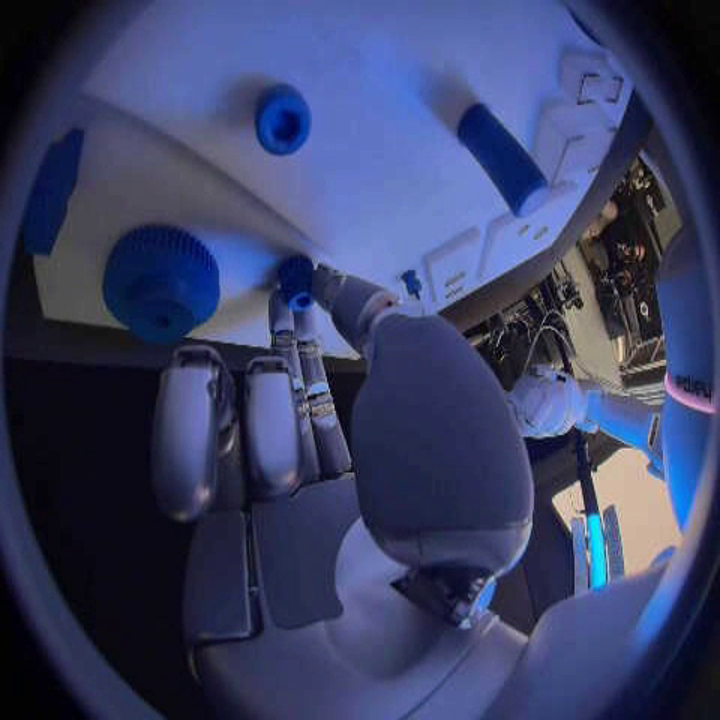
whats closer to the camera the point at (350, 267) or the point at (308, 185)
The point at (308, 185).
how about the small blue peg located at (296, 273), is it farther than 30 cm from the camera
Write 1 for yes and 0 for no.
0
